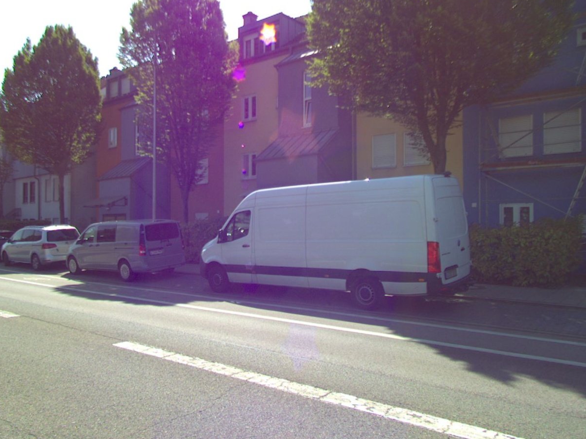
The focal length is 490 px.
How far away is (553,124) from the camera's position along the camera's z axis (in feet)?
51.8

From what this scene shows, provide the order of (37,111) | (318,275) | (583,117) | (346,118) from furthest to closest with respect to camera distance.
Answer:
(37,111)
(346,118)
(583,117)
(318,275)

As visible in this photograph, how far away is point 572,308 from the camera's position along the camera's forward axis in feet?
32.3

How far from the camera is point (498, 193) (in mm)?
16600

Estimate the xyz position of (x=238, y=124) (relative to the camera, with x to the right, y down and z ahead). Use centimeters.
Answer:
(-265, -441, 2323)

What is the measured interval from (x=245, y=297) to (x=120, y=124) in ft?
67.2

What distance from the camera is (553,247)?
39.3ft

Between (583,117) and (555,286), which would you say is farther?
(583,117)

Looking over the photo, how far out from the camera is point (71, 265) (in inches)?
667

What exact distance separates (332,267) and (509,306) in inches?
138

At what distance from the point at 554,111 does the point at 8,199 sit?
34.9 meters

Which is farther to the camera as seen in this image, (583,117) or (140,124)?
(140,124)

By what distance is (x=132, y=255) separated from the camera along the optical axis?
1488 centimetres

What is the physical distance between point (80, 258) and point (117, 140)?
46.0 feet

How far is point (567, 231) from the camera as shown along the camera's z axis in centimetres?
1194

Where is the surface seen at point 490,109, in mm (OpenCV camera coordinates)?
(6405, -3500, 16789)

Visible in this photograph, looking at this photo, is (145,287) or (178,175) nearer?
(145,287)

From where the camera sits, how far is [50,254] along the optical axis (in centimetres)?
1799

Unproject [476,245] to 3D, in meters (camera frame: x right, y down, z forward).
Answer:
(3.63, 0.51, 10.21)

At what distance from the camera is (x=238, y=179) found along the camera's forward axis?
2318 centimetres

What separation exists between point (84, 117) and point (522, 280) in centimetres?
2235

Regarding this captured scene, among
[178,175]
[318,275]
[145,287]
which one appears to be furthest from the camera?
[178,175]

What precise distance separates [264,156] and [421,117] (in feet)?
28.3
